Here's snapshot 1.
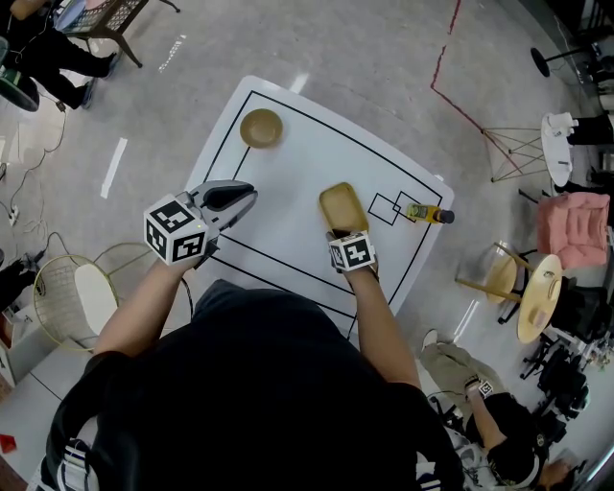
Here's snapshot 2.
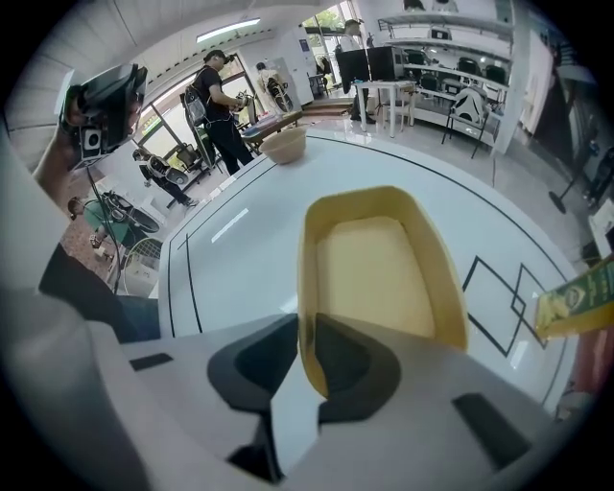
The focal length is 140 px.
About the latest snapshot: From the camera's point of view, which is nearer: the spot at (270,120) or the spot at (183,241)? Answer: The spot at (183,241).
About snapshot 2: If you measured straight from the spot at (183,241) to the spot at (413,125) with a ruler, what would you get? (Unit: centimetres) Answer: 313 centimetres.
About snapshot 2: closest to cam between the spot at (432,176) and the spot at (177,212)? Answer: The spot at (432,176).
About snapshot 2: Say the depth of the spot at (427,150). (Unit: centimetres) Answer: 131 centimetres.
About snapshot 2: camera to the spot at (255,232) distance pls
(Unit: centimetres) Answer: 22 centimetres.
